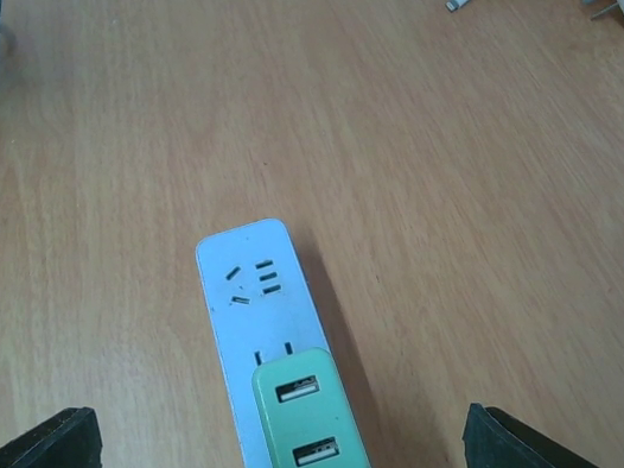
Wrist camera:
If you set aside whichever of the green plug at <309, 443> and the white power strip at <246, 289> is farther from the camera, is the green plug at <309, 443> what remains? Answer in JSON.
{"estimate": "yes"}

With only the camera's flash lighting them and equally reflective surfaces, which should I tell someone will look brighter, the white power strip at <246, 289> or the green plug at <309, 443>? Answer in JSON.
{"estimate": "the green plug"}

